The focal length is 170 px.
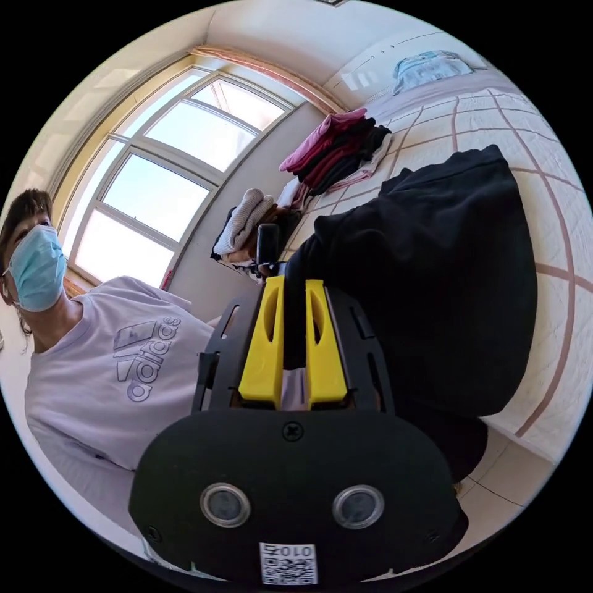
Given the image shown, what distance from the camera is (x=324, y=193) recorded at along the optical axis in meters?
0.640

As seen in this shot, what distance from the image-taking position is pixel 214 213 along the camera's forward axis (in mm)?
1237

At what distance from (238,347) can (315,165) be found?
0.645m

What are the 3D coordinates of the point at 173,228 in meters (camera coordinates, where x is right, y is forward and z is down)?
(-1.162, 1.284, -0.693)

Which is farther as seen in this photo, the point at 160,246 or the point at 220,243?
the point at 160,246

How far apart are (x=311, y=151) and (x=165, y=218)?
5.061ft

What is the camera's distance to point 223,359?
0.070 meters

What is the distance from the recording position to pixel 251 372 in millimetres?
66

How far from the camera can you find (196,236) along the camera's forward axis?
1.249 meters

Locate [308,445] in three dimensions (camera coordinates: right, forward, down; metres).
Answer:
(0.003, 0.042, 0.043)

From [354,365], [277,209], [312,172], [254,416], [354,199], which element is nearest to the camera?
[254,416]

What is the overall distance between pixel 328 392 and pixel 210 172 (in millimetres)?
1921

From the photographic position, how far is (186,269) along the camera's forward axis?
1286 mm

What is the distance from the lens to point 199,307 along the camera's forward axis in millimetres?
1385

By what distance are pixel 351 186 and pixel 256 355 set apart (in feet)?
2.023

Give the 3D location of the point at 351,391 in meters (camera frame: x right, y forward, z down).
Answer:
(0.021, 0.061, 0.035)

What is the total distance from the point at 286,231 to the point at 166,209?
140.5 cm

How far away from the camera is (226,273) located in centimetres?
140.4

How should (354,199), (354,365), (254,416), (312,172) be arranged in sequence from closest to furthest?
(254,416) → (354,365) → (354,199) → (312,172)

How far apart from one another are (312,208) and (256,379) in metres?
0.745

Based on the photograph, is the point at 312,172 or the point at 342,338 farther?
the point at 312,172

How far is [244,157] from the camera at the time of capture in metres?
1.187

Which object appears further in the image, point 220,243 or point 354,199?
point 220,243
